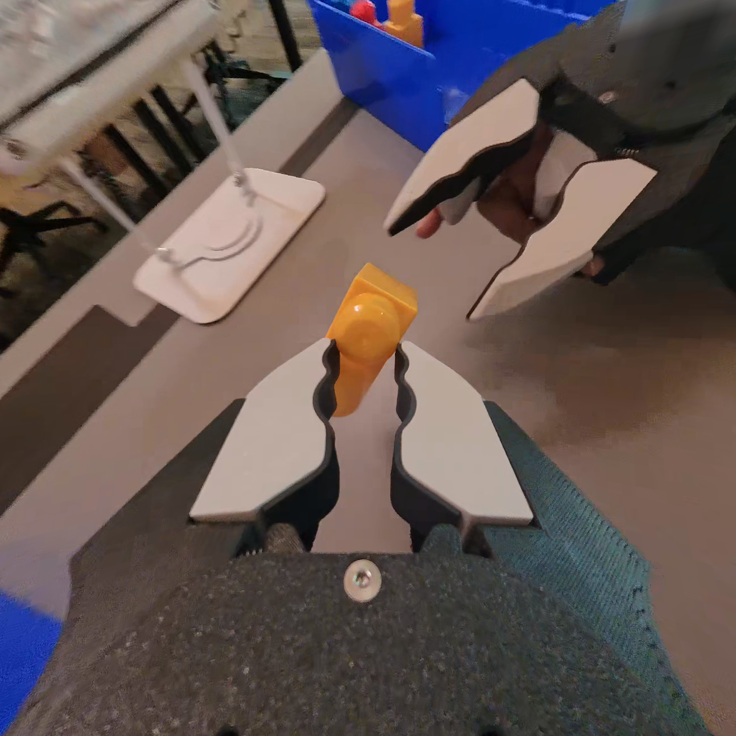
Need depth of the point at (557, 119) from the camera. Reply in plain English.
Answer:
Around 151 mm.
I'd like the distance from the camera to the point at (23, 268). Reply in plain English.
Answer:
I'd estimate 1816 mm.
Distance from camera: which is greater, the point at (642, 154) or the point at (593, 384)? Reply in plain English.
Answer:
My answer is the point at (593, 384).
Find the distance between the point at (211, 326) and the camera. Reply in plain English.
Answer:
329 mm, roughly.
